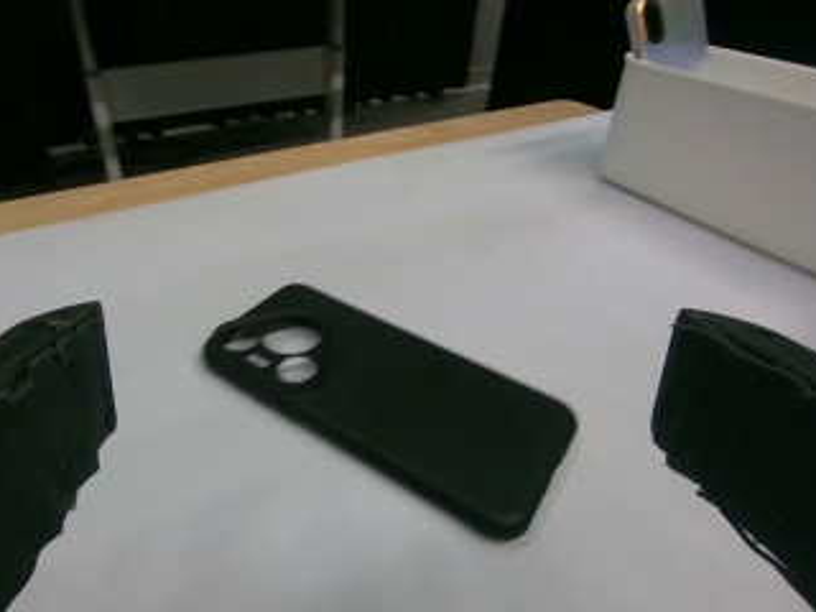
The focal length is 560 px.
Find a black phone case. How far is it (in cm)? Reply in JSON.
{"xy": [391, 399], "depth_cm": 24.2}
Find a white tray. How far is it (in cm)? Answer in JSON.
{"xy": [743, 172], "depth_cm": 35.9}
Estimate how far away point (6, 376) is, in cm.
6.7
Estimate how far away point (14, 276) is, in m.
0.327
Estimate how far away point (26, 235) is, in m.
0.365
